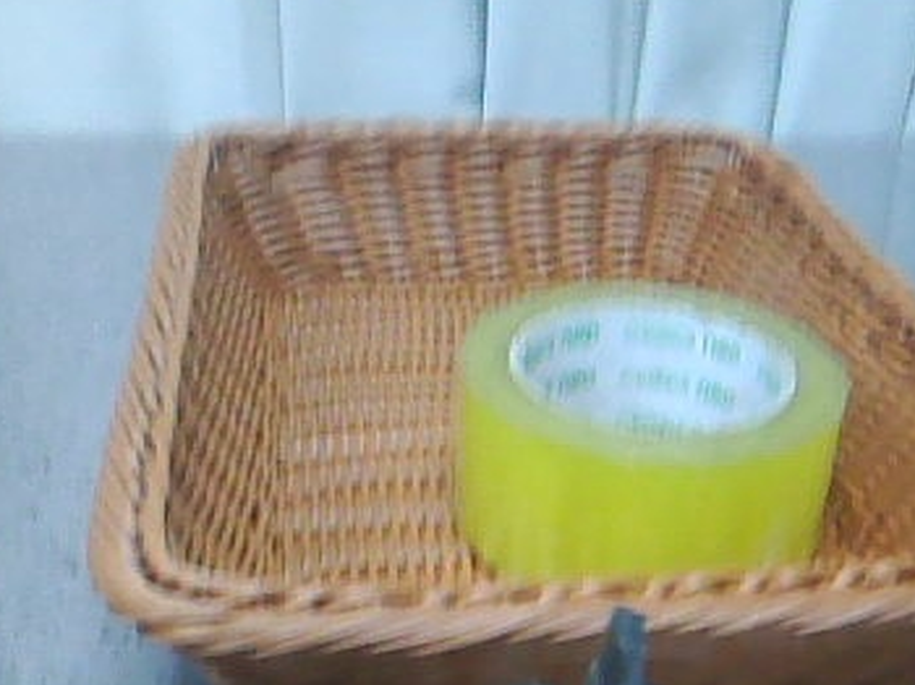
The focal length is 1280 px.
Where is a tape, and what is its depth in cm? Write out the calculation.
Position in the image: (670, 469)
Endpoints: (461, 431), (837, 431)
Size in the image = 837 - 461 = 376 px
True size ≈ 10.1 cm
Depth = focal length * true size / size in the image = 1280 * 10.1 / 376 = 34.4 cm
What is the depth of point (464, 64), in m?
0.74
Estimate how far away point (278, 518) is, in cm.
38.0
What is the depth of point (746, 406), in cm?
38.0
